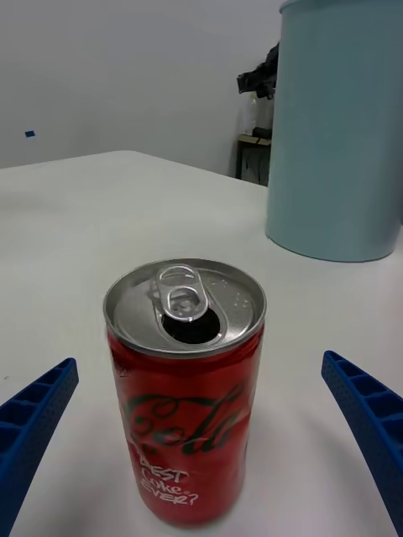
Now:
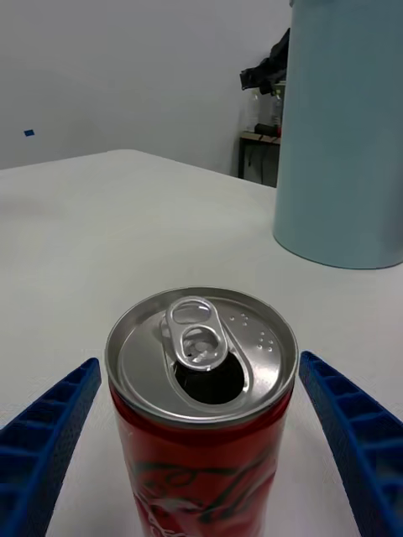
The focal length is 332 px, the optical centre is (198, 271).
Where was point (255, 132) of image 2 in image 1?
[253, 135]
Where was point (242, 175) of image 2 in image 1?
[239, 176]
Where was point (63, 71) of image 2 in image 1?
[64, 74]
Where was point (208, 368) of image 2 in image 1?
[190, 319]
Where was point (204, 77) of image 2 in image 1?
[203, 81]
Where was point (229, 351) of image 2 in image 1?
[209, 307]
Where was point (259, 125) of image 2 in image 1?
[256, 128]
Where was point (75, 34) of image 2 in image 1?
[76, 38]
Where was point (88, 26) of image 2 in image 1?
[89, 30]
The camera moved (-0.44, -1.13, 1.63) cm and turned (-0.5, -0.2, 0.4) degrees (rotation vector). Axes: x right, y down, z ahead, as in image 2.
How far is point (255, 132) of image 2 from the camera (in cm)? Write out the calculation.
In image 1: (253, 135)
Lens distortion: small
Corrected for the turn = (253, 135) rotated by (0.5, 0.2, -0.4) degrees = (253, 131)
Shift in x = 253 - 255 = -2 px, too small to triangulate
Depth ≈ 176.9 cm
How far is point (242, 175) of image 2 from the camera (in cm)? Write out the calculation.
In image 1: (239, 176)
Lens distortion: small
Corrected for the turn = (239, 176) rotated by (0.5, 0.2, -0.4) degrees = (240, 173)
Shift in x = 240 - 242 = -2 px, too small to triangulate
Depth ≈ 190.1 cm
